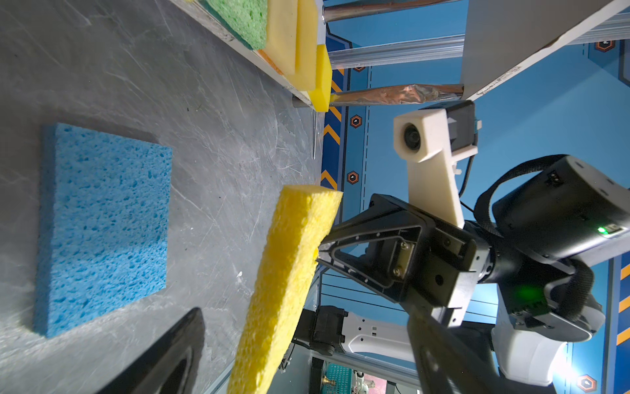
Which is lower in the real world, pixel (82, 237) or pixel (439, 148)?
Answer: Pixel (82, 237)
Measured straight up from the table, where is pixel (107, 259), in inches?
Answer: 0.6 inches
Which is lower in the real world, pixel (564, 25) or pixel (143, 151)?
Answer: Pixel (143, 151)
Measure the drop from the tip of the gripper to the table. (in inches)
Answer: 6.7 inches
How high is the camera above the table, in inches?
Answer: 7.7 inches
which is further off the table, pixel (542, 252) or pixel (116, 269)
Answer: Pixel (542, 252)
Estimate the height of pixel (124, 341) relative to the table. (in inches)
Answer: 0.0 inches
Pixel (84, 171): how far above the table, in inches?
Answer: 0.6 inches
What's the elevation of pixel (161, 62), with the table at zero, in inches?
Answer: 0.0 inches
